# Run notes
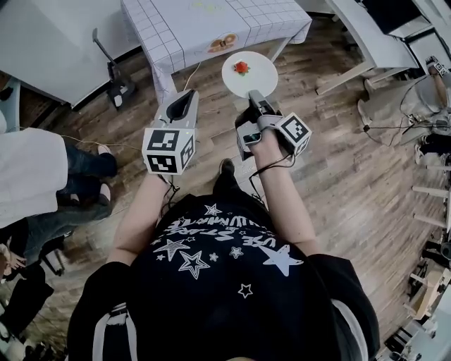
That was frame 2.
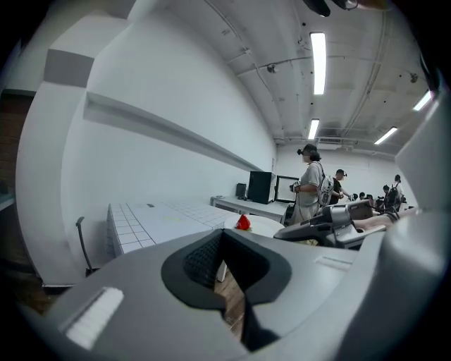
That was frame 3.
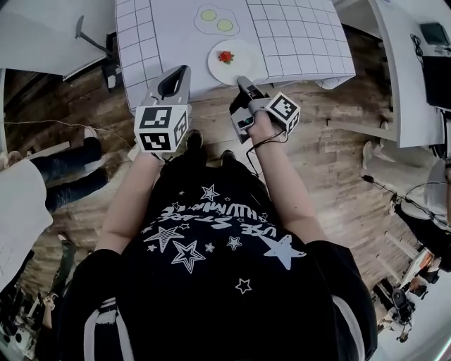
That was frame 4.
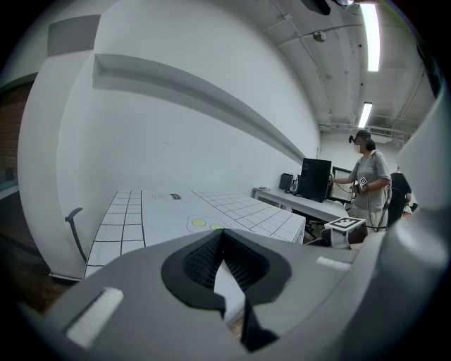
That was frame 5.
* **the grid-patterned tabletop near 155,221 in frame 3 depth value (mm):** 476
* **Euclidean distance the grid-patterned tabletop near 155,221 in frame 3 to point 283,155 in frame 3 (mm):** 5325
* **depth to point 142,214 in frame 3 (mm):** 523
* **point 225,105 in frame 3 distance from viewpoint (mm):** 1371
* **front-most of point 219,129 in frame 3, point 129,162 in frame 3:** point 129,162 in frame 3
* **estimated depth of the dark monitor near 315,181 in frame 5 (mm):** 985
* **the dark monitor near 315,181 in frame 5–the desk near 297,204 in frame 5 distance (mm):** 456
